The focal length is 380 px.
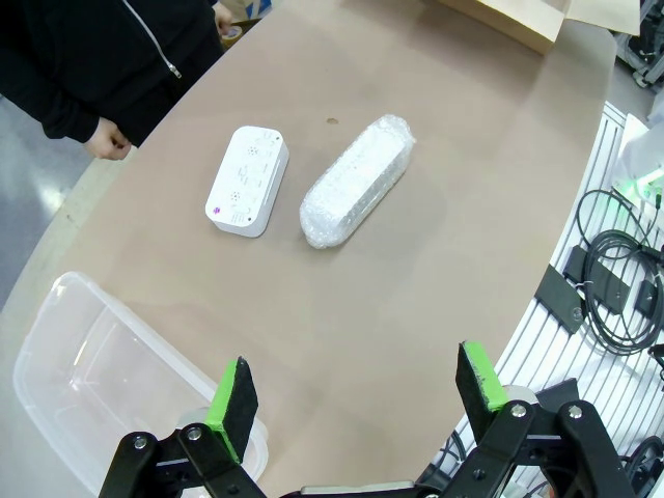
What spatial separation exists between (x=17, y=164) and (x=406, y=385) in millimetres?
2411

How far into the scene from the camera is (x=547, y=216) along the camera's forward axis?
0.46m

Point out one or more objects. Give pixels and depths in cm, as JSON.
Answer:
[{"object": "bare clock", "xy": [247, 181], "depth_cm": 44.5}, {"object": "slotted rail", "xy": [588, 375], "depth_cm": 53.3}]

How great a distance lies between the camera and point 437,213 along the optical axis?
469 millimetres

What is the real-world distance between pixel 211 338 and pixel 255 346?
0.06m

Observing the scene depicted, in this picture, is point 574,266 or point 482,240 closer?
point 482,240

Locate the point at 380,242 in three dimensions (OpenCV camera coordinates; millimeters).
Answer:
(62, -14, 465)

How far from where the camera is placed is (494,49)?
0.53 meters

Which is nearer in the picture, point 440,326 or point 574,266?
point 440,326

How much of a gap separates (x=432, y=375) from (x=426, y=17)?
0.58 m

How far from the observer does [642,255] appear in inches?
22.08

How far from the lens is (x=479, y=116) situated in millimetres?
499

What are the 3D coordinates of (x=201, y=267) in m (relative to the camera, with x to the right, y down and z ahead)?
(-0.169, 0.018, 0.473)

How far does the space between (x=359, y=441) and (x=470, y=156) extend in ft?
1.31

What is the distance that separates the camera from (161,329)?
0.46 metres

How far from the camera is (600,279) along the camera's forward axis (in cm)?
55.5

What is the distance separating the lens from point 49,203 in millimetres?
1544

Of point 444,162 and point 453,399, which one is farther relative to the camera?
point 444,162
